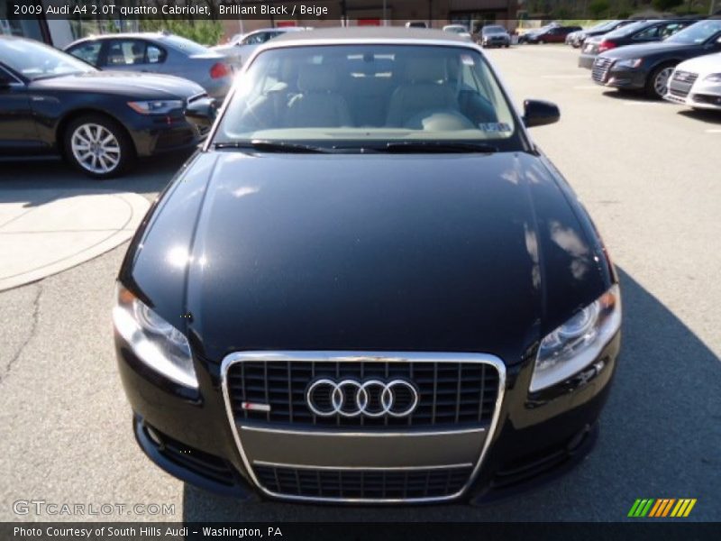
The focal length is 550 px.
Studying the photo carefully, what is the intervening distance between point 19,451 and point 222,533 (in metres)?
1.05

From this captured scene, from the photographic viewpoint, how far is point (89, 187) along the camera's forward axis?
237 inches

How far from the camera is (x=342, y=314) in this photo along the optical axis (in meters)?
1.71

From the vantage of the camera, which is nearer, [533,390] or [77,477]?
[533,390]

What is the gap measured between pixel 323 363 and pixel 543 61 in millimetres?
23761

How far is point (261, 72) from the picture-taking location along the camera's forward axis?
3309 millimetres

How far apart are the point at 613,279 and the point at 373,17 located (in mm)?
52404

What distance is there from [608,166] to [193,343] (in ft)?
20.1

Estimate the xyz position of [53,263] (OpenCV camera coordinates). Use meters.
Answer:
(-2.33, -0.05, 4.15)

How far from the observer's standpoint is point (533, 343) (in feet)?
5.57

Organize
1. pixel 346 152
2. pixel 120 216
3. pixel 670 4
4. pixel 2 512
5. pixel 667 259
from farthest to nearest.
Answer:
pixel 670 4, pixel 120 216, pixel 667 259, pixel 346 152, pixel 2 512

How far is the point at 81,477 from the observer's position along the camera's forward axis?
223 cm

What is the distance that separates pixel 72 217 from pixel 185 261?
3.78 meters

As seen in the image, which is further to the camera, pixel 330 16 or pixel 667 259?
pixel 330 16

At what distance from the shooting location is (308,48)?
3379 millimetres

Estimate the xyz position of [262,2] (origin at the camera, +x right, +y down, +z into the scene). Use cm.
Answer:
(-747, -2047, 4172)

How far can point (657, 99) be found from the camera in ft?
37.3

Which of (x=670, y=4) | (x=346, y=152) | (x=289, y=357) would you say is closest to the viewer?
(x=289, y=357)

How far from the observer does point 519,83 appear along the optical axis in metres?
14.6

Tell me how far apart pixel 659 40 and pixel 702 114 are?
647 centimetres

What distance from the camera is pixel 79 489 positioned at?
218cm

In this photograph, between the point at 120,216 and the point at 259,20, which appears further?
the point at 259,20

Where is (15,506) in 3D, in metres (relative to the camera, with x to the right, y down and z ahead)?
(-1.34, 0.91, 2.12)
